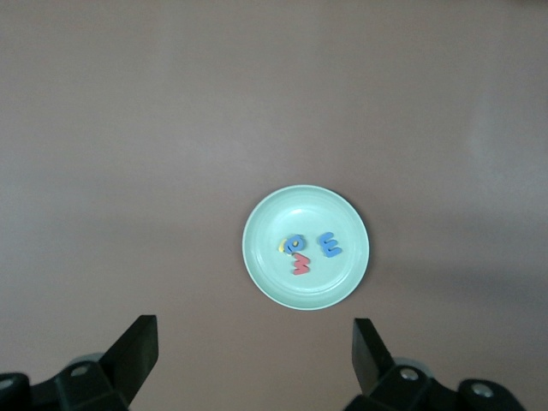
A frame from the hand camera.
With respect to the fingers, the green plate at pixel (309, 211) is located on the right.
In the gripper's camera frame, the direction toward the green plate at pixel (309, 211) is up.
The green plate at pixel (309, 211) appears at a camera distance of 53.7 centimetres.
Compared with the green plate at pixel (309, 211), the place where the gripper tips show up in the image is lower.
